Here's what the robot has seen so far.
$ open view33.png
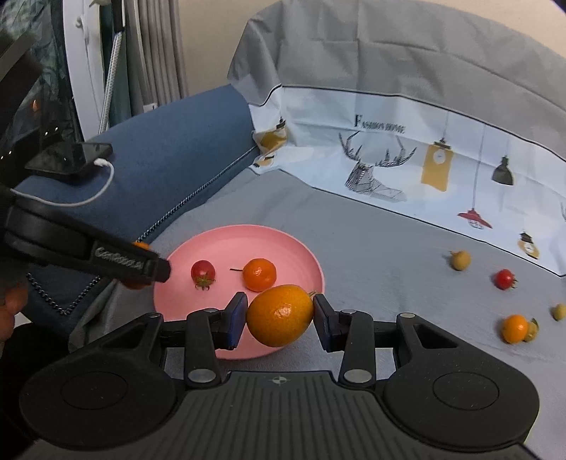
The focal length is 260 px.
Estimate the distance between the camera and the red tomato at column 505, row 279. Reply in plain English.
28.8 centimeters from the camera.

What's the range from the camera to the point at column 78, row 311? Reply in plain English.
24.1 centimeters.

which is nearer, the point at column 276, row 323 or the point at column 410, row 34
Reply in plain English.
The point at column 276, row 323 is nearer.

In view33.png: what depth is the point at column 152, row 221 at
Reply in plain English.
35.5 centimeters, roughly.

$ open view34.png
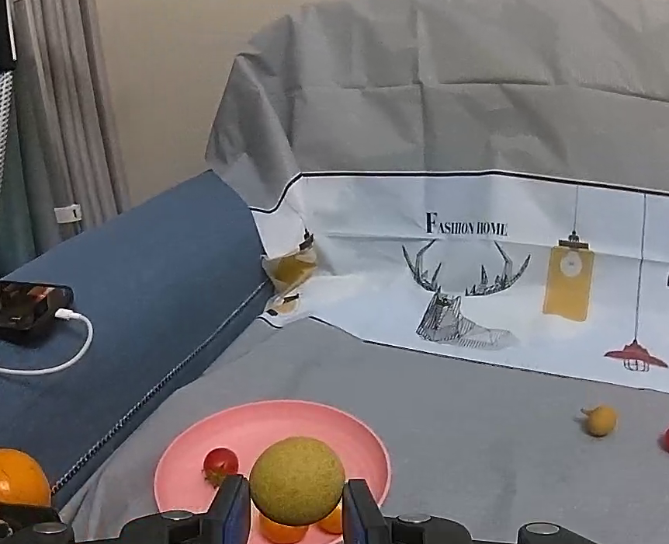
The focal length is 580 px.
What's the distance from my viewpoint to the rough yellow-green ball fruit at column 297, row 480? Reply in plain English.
About 13.6 centimeters from the camera.

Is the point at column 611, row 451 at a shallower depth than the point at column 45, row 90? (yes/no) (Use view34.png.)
yes

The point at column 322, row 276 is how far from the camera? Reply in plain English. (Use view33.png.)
The depth is 30.0 centimeters.

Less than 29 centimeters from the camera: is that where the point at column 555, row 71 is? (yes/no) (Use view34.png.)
no

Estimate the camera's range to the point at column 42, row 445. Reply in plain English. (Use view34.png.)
The depth is 41.1 centimeters.

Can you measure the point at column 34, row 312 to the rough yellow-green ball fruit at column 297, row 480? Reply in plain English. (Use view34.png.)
My estimate is 39.4 centimeters.

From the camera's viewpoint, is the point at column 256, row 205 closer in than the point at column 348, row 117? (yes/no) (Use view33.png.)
yes

